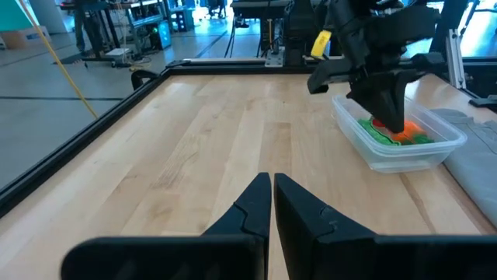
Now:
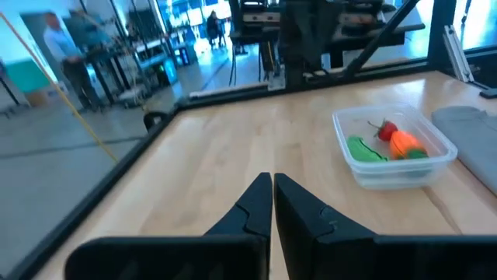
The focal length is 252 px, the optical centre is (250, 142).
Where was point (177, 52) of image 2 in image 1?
[173, 15]
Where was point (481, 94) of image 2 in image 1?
[470, 102]
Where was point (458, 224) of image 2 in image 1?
[431, 218]
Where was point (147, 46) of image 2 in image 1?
[143, 3]
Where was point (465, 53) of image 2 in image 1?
[463, 60]
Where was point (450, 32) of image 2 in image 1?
[454, 36]
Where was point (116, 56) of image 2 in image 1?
[107, 8]
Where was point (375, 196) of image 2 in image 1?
[357, 183]
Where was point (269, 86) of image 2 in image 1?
[266, 63]
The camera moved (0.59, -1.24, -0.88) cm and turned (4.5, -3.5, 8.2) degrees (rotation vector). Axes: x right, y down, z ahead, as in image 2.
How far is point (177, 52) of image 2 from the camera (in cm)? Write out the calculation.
Same point in image 1: (173, 15)
Lens distortion: small
With the camera's turn undone = (173, 15) rotated by (-4.5, 3.5, -8.2) degrees = (177, 51)
Shift in y = 51 - 52 = -1 px, too small to triangulate
Depth ≈ 459.1 cm
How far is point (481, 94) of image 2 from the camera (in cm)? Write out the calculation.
Same point in image 1: (470, 102)
Lens distortion: small
With the camera's turn undone = (470, 102) rotated by (-4.5, 3.5, -8.2) degrees = (488, 87)
Shift in x = 488 - 481 = 7 px, too small to triangulate
Depth ≈ 48.3 cm
